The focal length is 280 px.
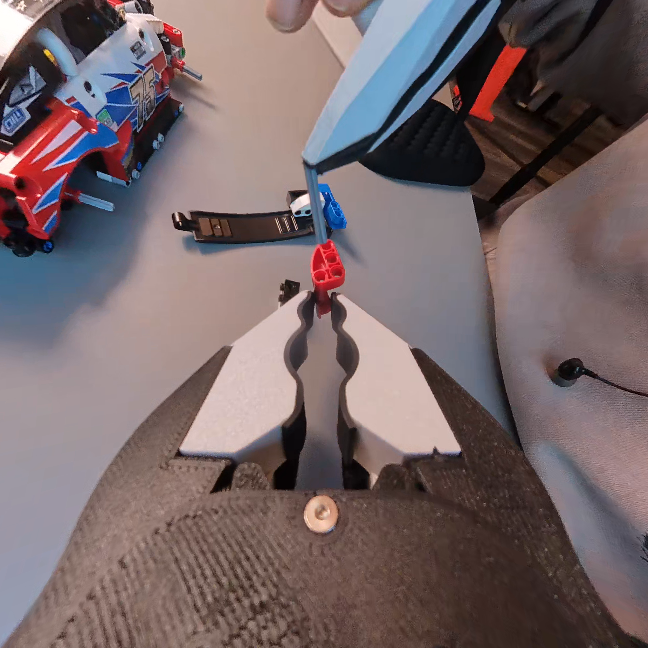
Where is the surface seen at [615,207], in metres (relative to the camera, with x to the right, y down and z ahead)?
(0.204, -0.083, 0.197)

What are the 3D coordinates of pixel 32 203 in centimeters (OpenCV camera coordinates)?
(-12.4, -5.2, 11.9)

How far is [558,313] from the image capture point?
208mm

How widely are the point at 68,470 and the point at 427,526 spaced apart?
0.489ft

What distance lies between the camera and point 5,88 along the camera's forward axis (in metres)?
0.11

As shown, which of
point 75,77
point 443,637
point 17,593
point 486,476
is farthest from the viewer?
point 75,77

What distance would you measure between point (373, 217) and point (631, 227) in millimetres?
174

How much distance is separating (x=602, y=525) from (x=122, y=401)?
0.907ft

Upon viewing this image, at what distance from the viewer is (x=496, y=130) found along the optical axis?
7.052 ft

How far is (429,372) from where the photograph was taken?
8.6 cm

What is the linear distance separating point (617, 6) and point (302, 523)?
404 millimetres

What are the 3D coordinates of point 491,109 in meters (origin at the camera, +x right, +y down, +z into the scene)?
(1.363, -1.758, 2.279)

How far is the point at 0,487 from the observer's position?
11.3 centimetres

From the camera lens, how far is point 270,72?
28.2 cm

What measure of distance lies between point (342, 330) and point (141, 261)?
0.14m

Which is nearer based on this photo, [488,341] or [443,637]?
[443,637]

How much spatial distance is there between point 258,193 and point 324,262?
122 mm

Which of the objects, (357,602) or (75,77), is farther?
(75,77)

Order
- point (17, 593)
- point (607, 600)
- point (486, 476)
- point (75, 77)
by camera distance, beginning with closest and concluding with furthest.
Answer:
point (486, 476) → point (17, 593) → point (75, 77) → point (607, 600)

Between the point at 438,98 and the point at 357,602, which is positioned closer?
the point at 357,602

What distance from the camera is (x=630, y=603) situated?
6.63 inches

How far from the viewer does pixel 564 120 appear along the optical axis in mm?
2662

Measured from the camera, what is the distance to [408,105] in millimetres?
110
